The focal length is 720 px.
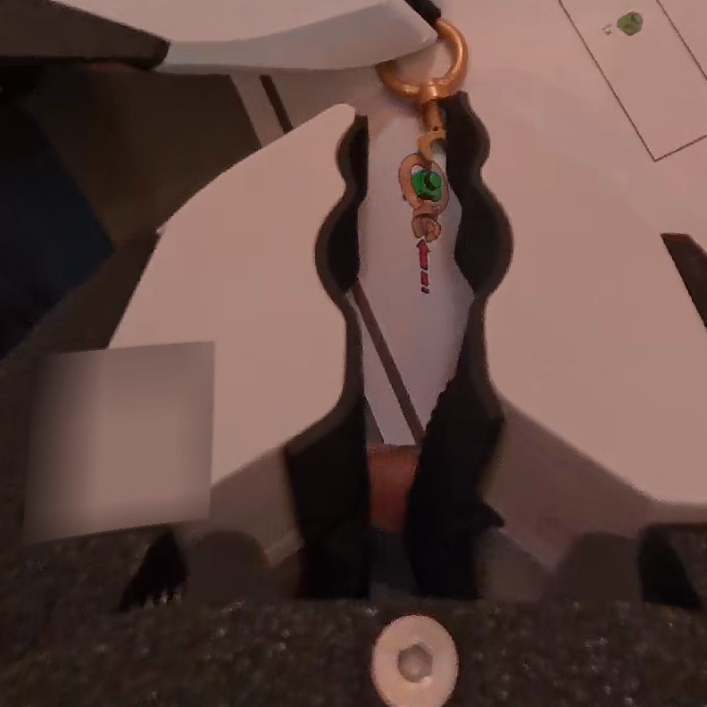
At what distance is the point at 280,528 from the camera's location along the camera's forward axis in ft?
0.255

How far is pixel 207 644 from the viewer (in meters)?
0.058

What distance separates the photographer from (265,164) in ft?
0.343

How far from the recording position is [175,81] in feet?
0.496

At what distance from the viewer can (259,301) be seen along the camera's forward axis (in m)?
0.086

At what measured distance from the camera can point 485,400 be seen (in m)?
0.075

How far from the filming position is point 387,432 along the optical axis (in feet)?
0.463

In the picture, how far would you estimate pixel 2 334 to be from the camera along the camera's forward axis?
0.273 metres

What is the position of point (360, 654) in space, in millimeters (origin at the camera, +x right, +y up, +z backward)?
(1, -19, -57)

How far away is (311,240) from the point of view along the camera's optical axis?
0.303 feet
